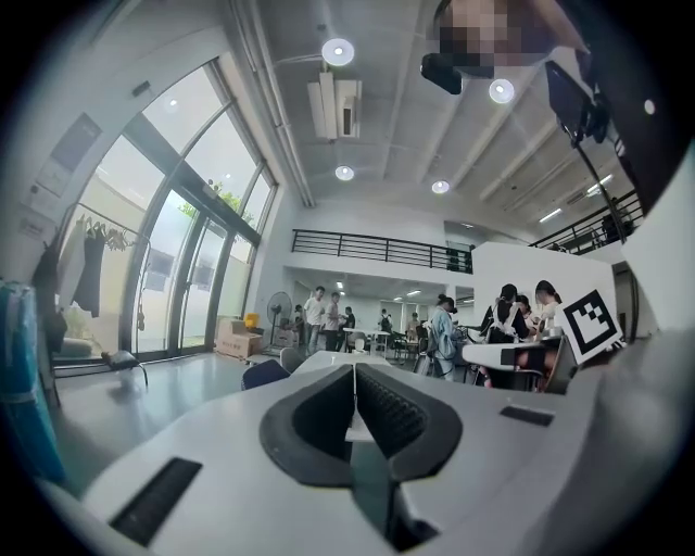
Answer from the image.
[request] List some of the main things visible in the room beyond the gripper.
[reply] people, tables, chairs, cardboard boxes, clothes rack, standing fan, balcony railing
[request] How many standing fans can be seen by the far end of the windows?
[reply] There is one standing fan there.
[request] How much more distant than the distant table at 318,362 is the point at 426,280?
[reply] 3.5 m
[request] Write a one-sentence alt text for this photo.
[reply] A fisheye view past a black-tipped gripper shows a bright, high-ceilinged room with people gathered around tables.
